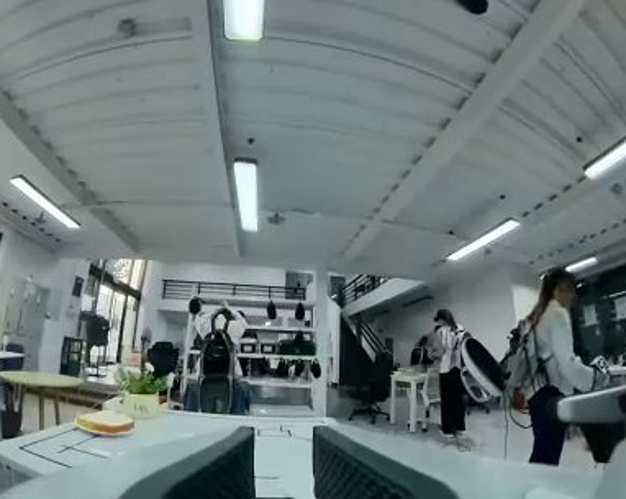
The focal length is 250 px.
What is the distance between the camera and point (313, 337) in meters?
3.819

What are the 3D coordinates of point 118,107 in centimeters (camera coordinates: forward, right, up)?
(165.5, -155.9, 130.3)

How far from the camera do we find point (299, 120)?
6.818 ft

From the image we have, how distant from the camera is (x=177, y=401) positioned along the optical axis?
91.63 inches

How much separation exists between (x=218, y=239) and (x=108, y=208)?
1781mm

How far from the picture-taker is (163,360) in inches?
124.78

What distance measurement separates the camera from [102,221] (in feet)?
9.397

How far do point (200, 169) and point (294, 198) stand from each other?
114.7 cm

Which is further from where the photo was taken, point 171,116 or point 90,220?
point 90,220

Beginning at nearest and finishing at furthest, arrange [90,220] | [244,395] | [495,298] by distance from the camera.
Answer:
[244,395]
[90,220]
[495,298]

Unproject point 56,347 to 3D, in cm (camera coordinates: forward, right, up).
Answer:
(288.0, -470.2, -155.6)

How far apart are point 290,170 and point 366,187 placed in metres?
0.882

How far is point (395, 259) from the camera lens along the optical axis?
4788mm

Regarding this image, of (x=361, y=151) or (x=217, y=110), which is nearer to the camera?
(x=217, y=110)

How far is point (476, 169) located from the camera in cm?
249.4

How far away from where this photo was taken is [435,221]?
137.95 inches

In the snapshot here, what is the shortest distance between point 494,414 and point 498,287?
8.313ft

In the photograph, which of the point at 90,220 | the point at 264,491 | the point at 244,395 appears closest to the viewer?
the point at 264,491

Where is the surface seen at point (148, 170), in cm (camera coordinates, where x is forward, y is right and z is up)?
(241.4, -177.3, 95.1)

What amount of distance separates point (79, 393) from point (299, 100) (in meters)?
4.964

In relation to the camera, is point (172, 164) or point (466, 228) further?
point (466, 228)

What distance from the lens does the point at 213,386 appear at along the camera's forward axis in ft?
6.414

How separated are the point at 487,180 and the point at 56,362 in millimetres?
7208
